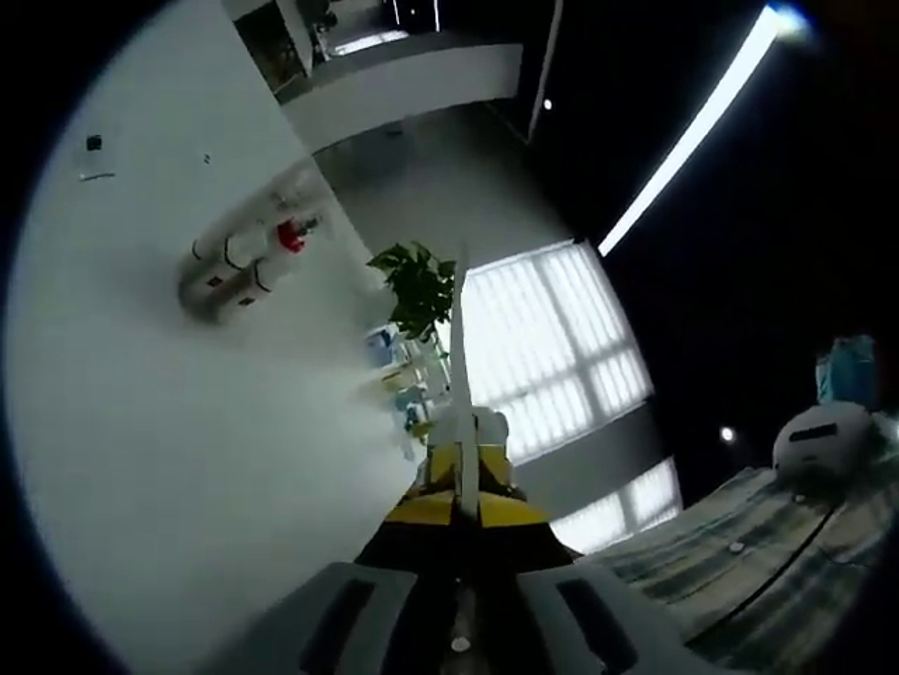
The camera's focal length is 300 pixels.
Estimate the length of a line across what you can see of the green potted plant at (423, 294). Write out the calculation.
True size ~ 32.7 cm
Edge pixels: (404, 246), (435, 325)
Size in the image = sqrt((435 - 404)**2 + (325 - 246)**2) = 85 px
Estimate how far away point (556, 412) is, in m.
2.437
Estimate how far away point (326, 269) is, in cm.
71.6
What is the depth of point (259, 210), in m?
0.191
